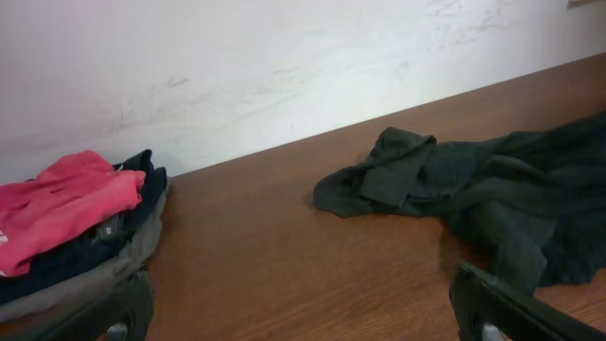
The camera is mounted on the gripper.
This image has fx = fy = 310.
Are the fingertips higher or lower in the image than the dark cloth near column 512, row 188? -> Lower.
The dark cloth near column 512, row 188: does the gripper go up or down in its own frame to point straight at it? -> Down.
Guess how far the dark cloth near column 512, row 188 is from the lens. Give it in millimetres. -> 325 millimeters.
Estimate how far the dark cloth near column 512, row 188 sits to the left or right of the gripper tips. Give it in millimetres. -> Right: 223 millimeters.
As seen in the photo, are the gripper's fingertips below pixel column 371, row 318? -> No.
